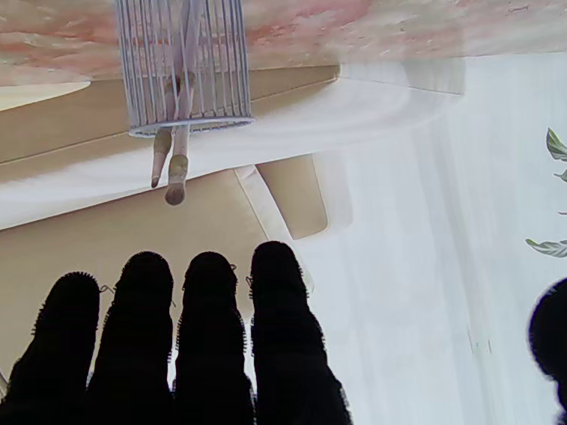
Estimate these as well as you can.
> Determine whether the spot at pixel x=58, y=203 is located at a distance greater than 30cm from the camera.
Yes
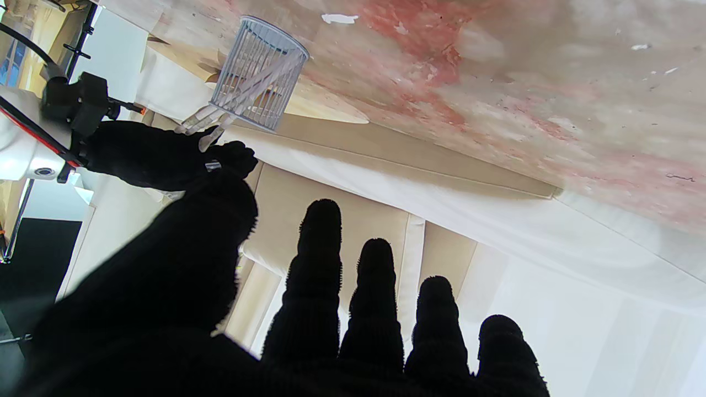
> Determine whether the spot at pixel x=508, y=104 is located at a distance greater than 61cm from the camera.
No
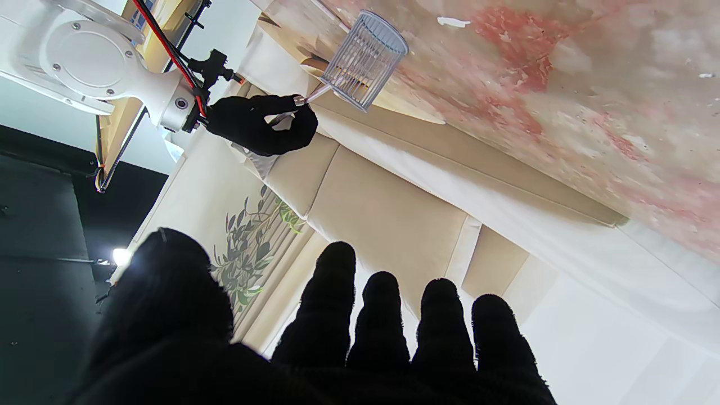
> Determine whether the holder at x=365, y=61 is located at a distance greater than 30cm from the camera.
Yes
